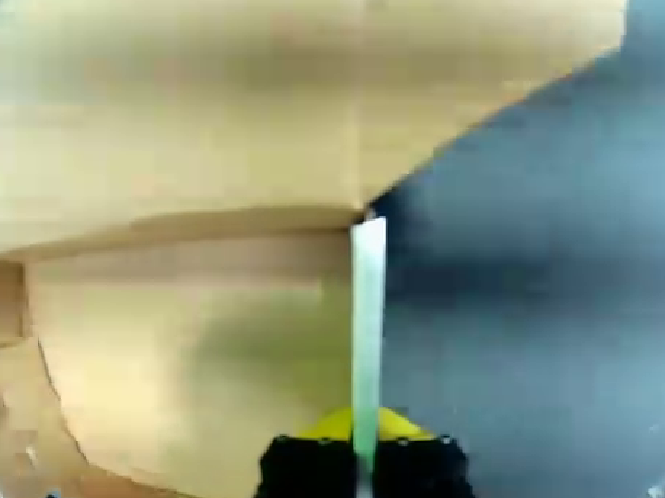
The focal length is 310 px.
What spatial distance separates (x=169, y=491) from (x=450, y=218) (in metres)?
0.200

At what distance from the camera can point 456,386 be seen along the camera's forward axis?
4.00 inches

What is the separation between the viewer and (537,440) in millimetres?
102

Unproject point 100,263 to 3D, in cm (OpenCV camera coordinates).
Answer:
(-11.0, 0.2, 11.4)

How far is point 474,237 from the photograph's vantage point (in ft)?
0.316

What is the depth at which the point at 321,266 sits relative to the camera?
0.336 feet

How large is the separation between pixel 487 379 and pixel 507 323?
2.5 centimetres

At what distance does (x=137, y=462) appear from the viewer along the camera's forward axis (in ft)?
0.375

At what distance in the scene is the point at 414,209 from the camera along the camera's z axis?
0.097 m

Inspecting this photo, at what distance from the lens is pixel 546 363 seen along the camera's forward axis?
0.323 ft

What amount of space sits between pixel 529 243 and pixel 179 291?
13.4 centimetres

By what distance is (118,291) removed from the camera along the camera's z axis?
0.113m

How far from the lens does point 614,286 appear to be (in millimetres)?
93

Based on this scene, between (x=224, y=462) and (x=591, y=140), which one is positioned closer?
(x=591, y=140)

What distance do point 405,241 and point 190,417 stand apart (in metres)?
0.117

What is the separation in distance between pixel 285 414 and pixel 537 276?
0.112 meters

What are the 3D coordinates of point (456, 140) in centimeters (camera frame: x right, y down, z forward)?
(4.1, -3.9, 9.4)

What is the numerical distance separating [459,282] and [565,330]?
57 mm

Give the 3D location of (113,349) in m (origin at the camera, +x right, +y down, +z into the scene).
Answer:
(-0.108, 0.043, 0.115)

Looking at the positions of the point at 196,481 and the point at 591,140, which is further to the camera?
the point at 196,481
